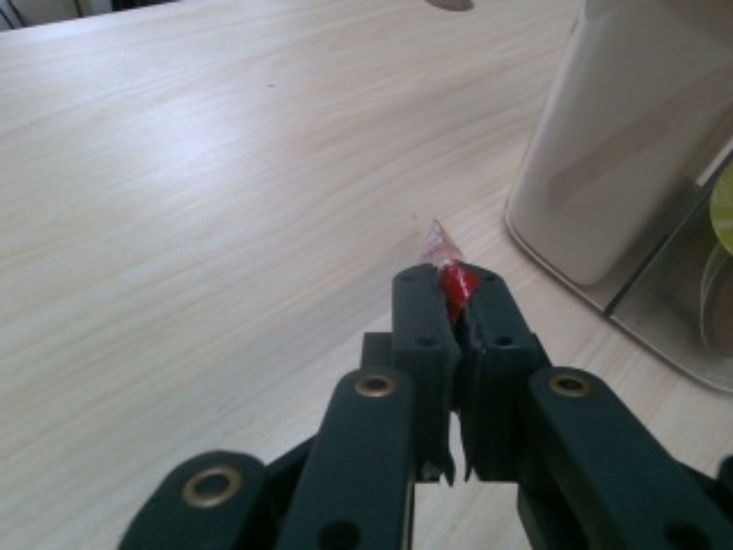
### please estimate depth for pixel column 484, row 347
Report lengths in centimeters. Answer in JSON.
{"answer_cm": 7.9}

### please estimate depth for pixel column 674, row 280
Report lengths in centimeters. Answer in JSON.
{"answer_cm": 19.7}

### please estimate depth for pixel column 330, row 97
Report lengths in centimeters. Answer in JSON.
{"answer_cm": 31.5}

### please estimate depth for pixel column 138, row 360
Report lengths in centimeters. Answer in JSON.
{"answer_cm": 18.6}

